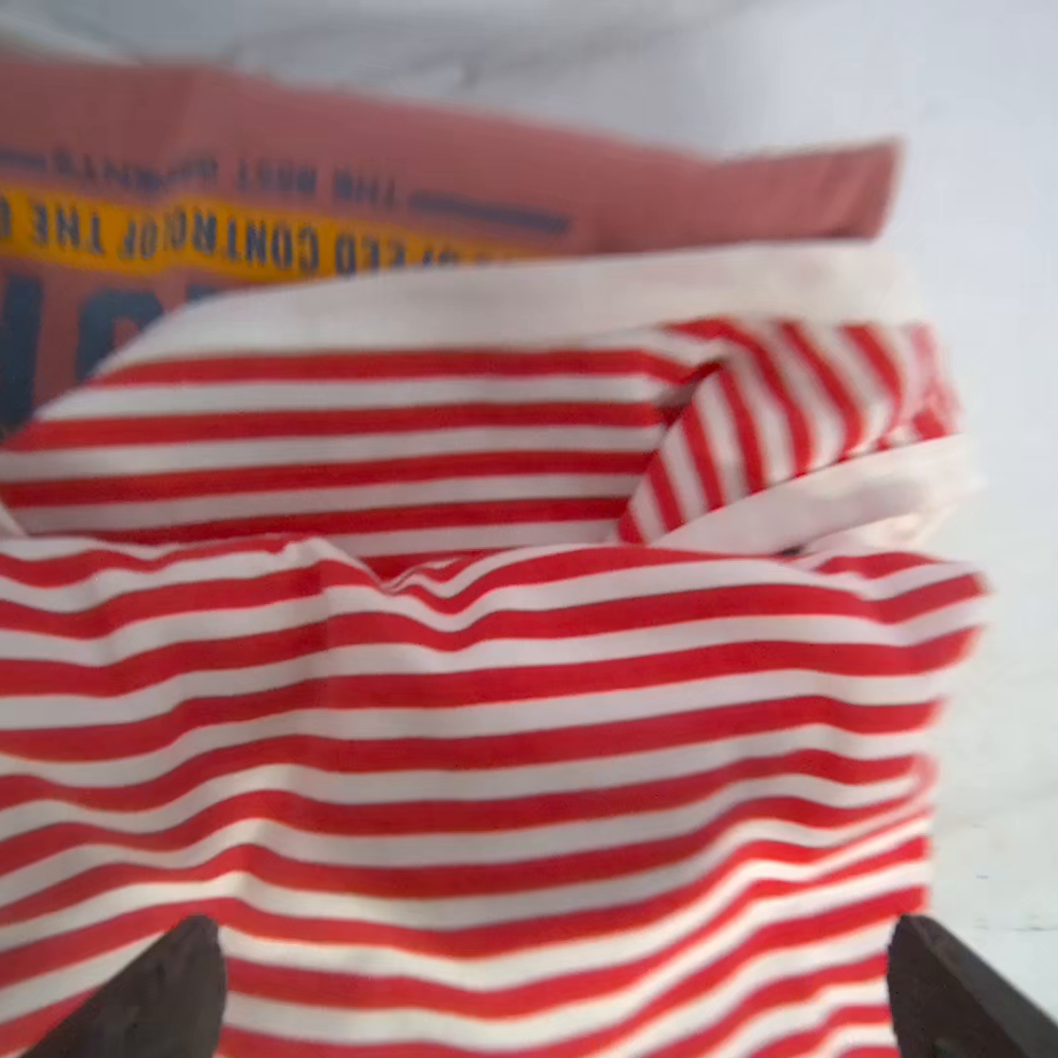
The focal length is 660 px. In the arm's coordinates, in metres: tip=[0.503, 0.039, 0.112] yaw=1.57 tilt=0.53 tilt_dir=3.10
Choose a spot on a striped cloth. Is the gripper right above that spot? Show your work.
Striped cloth: at (615, 751)
Going straight down, the gripper lands at: (551, 801)
Gap right in the image ≈ 0.011 m
Gap up in the image ≈ 0.024 m
Image right, in the arm's axes = (cos(yaw), sin(yaw)) = (cos(1.57), sin(1.57)) = (0.001, 1.000)
Image up, in the arm's axes = (-sin(yaw), cos(yaw)) = (-1.000, 0.001)
Move = gap right × image right + gap up × image up = 0.011 × (0.001, 1.000) + 0.024 × (-1.000, 0.001) = (-0.024, 0.011) m
New position = tip + move = (0.503, 0.039) + (-0.024, 0.011) = (0.479, 0.050) m
Length of the move = √((-0.024)² + 0.011²) = 0.026 m
Lined up (within 0.02 m)? 0.026 ≥ 0.02, so no
